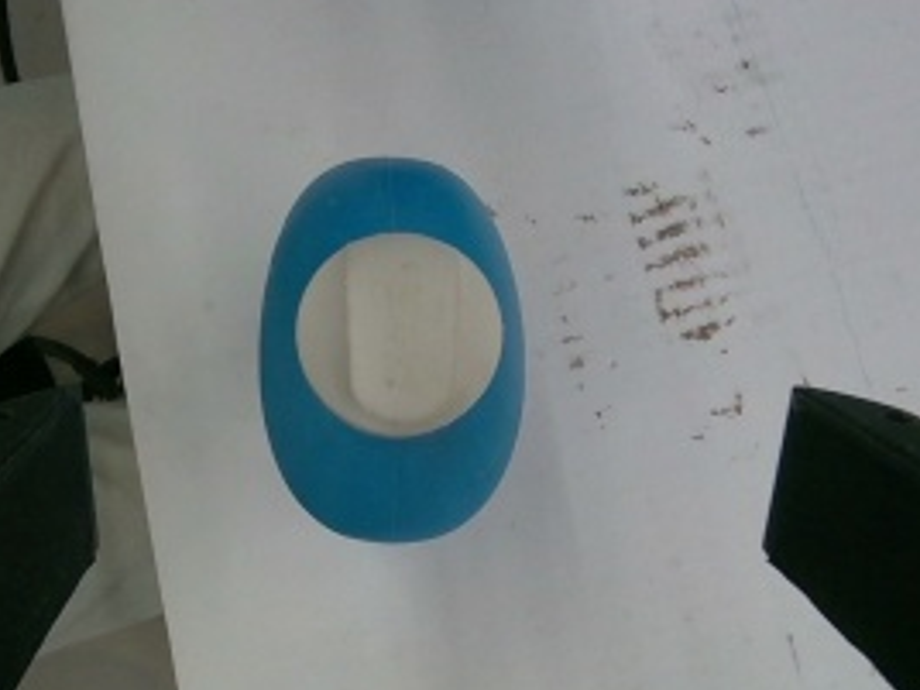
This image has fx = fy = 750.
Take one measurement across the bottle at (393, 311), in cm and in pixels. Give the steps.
True size ≈ 7.5 cm
Edges: (393, 159), (393, 540)
Apparent size = 540 - 159 = 381 px
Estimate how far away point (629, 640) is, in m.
0.290
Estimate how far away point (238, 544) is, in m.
0.298
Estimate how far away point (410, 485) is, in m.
0.134
